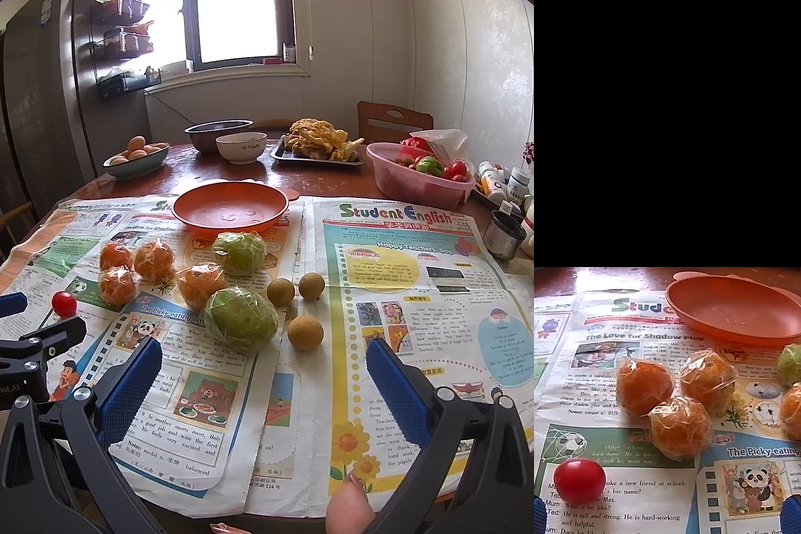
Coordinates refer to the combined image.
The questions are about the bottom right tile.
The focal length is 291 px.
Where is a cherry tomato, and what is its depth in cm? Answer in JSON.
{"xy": [579, 480], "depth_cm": 15.2}
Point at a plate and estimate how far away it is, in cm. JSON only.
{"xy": [737, 311], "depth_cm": 30.9}
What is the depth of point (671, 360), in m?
0.252
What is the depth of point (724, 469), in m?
0.184
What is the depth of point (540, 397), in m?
0.220
